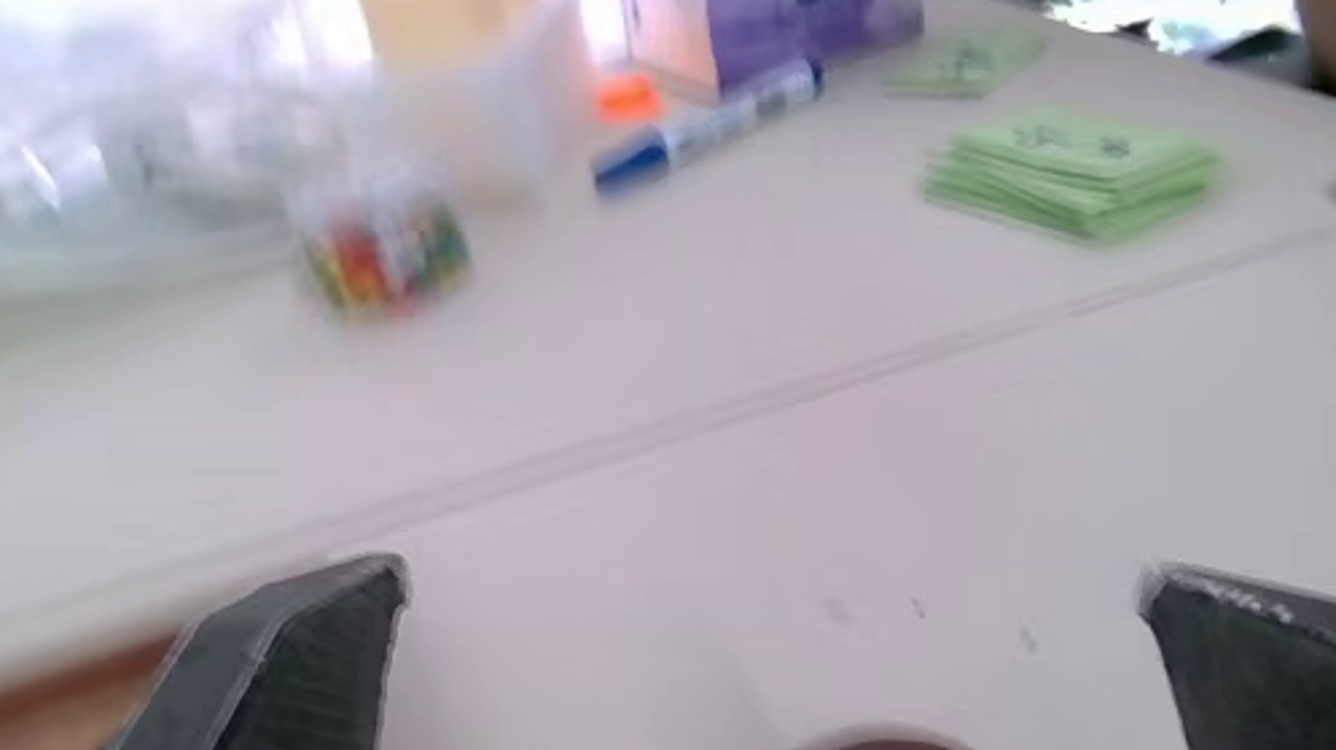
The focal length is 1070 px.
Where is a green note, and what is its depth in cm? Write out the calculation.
Pixel: (966, 63)
Endpoints: (905, 68), (1034, 59)
Span in pixels = √((1034 - 905)² + (68 - 59)²) = 129 px
Real span ≈ 5.8 cm
Distance from the camera = focal length × real span / span in pixels = 1070 × 5.8 / 129 = 48.1 cm
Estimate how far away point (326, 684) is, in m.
0.079
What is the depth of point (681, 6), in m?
0.485
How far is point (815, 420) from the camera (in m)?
0.288
